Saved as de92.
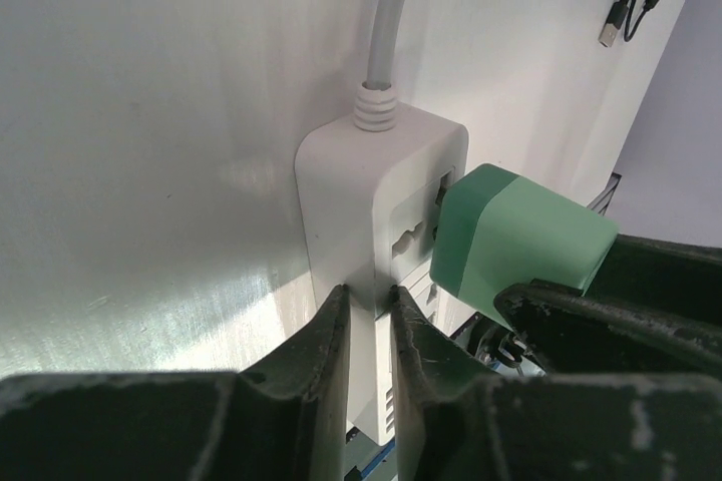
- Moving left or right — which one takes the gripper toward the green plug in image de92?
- Right.
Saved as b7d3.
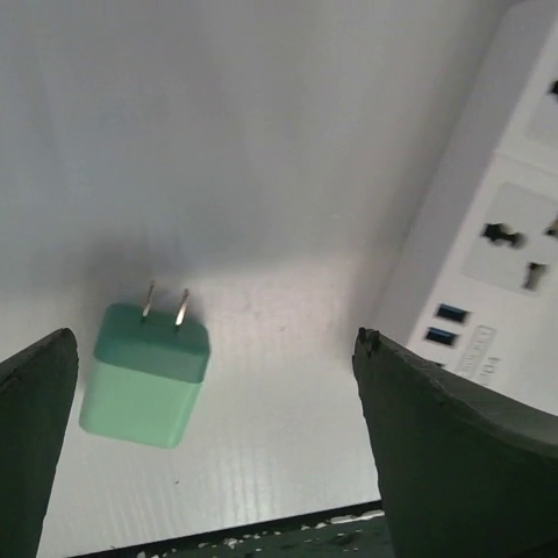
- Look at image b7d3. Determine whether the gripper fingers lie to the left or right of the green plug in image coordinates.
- Right.
